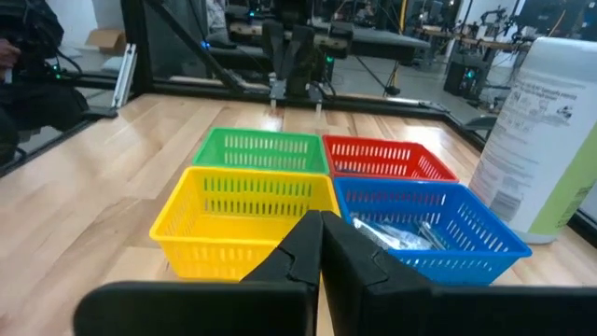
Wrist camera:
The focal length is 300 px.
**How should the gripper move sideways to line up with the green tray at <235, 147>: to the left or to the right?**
Left

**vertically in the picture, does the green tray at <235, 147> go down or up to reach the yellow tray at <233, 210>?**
Down

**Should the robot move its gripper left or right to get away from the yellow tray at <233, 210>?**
Right

